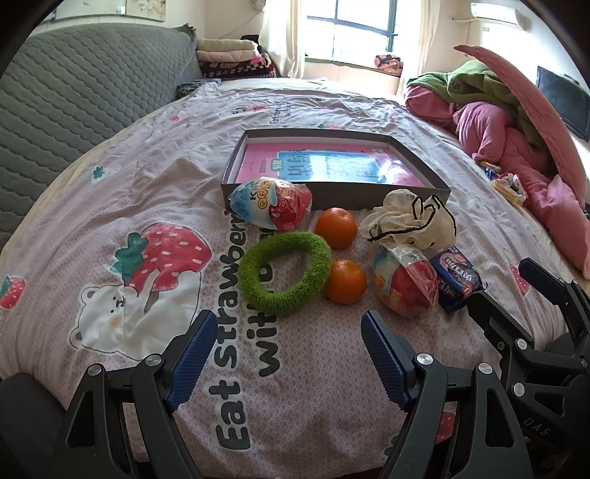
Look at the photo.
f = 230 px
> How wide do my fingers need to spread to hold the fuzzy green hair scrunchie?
75 millimetres
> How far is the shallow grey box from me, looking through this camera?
253 millimetres
